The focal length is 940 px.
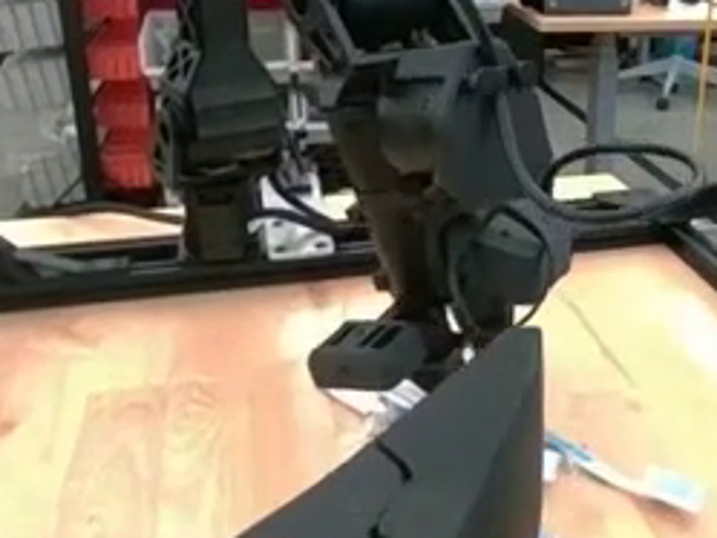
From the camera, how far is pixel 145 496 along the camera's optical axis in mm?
519

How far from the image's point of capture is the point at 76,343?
0.68 meters

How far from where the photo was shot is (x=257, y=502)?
50.7 cm

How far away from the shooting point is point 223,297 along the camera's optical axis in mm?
728

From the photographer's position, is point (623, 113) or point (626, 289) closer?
point (626, 289)

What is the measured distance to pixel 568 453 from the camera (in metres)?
0.51

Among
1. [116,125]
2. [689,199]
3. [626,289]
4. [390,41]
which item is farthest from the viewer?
[116,125]

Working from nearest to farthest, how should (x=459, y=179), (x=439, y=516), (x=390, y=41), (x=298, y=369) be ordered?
(x=439, y=516) < (x=459, y=179) < (x=390, y=41) < (x=298, y=369)

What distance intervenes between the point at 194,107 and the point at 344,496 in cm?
62.7

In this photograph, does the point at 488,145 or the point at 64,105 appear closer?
the point at 488,145

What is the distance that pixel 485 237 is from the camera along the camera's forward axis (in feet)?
1.52

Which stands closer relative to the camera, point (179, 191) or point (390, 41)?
point (390, 41)

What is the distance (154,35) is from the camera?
8.153ft

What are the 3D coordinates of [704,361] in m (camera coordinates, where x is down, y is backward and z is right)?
(0.063, -0.595, 0.230)

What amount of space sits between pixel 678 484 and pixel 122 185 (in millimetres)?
2505

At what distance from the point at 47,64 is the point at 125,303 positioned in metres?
2.22

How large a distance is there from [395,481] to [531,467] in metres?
0.02

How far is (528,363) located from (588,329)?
57.1 cm

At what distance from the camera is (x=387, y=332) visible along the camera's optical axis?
0.48 m

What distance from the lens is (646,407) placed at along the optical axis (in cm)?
55.2

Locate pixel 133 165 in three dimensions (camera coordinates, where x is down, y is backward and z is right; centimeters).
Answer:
(-29.8, -279.0, -61.3)

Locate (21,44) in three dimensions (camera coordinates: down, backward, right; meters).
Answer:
(-0.616, -2.716, -0.893)

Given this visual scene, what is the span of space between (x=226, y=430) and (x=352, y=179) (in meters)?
0.17
